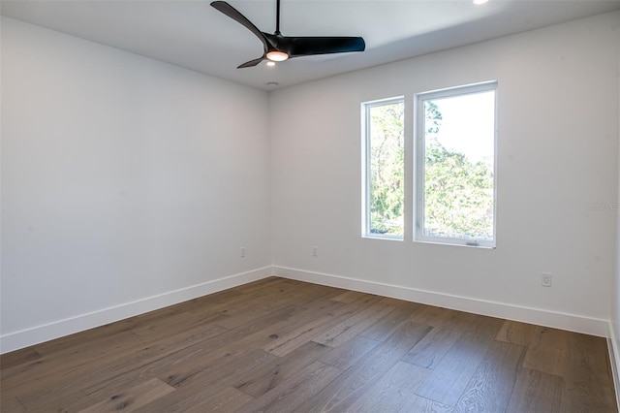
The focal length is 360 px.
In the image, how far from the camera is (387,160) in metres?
4.16

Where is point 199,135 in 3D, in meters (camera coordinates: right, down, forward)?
(-1.28, -0.82, 4.19)

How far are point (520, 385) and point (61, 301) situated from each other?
140 inches

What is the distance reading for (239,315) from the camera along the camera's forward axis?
3.57 meters

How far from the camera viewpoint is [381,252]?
414 centimetres

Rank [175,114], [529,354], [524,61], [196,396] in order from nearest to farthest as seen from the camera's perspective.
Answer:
[196,396], [529,354], [524,61], [175,114]

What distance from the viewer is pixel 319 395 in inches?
86.7

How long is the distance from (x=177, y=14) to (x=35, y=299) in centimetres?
255

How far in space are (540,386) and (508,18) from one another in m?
2.70

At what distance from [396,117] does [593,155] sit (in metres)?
1.84

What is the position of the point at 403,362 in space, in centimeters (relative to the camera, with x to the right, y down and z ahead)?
(67, 111, 260)

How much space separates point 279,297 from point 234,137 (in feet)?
6.76

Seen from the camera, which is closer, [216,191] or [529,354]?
[529,354]

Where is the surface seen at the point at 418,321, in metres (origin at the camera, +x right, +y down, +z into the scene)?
(1.00, 1.06, 3.35)

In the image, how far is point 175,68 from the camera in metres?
3.93

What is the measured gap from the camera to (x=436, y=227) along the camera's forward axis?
3832 mm

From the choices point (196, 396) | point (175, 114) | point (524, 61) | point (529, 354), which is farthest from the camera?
point (175, 114)

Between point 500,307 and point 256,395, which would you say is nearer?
point 256,395

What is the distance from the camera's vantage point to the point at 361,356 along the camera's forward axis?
2.70 meters

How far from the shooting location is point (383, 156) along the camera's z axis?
4.20 m

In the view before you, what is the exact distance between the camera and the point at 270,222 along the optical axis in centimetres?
513

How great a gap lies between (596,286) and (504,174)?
1.15 meters
